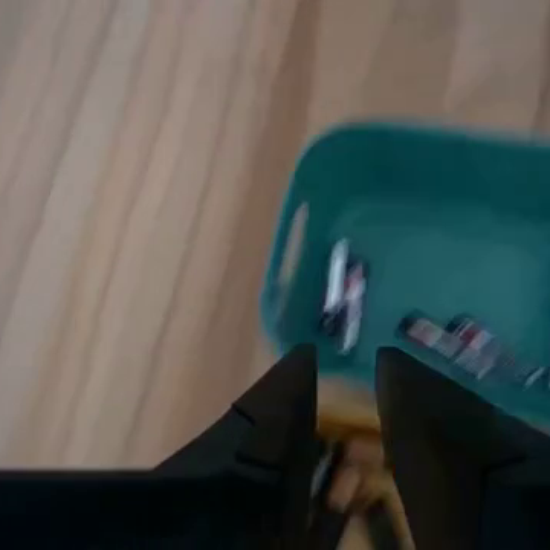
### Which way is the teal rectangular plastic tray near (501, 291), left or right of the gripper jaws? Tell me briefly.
Easy: right.

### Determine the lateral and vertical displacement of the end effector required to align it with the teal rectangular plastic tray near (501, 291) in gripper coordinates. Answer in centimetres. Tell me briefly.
Go 8.4 cm right and 2.7 cm down.

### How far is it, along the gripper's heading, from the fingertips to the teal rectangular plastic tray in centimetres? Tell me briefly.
Estimated 11.7 cm.

